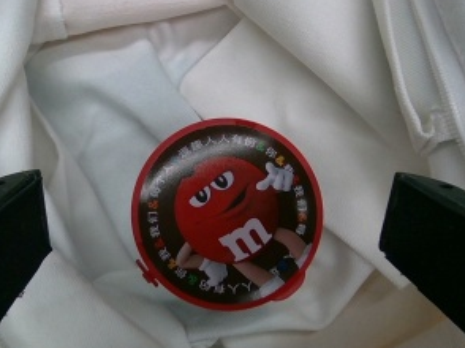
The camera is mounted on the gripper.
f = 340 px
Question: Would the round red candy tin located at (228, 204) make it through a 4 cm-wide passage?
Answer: No.

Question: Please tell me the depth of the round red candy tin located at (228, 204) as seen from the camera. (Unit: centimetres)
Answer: 11.2

